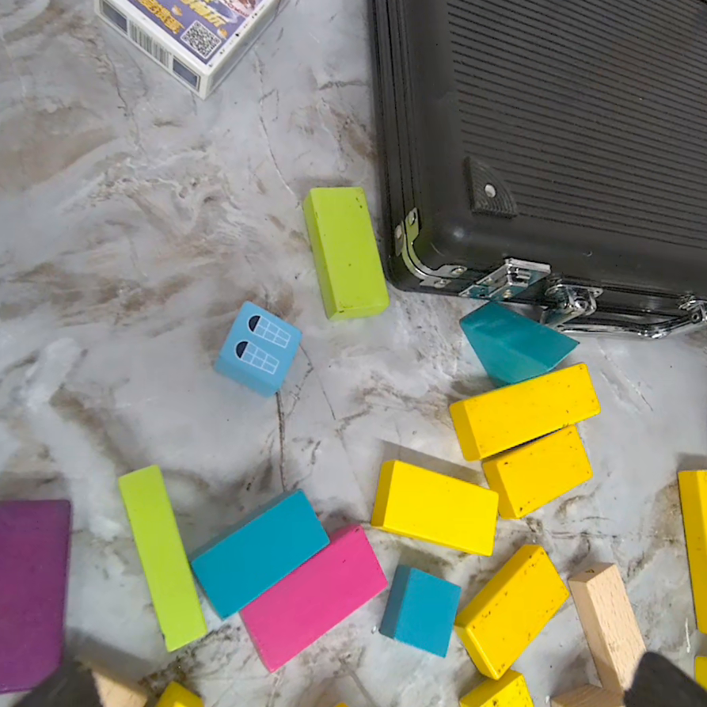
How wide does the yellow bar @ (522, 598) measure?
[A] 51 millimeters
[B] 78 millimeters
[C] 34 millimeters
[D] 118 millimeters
[C] 34 millimeters
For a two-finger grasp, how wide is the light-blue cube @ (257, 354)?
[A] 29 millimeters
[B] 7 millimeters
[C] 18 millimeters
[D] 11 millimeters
[A] 29 millimeters
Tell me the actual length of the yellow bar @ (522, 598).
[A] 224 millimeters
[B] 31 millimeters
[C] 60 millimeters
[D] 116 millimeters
[C] 60 millimeters
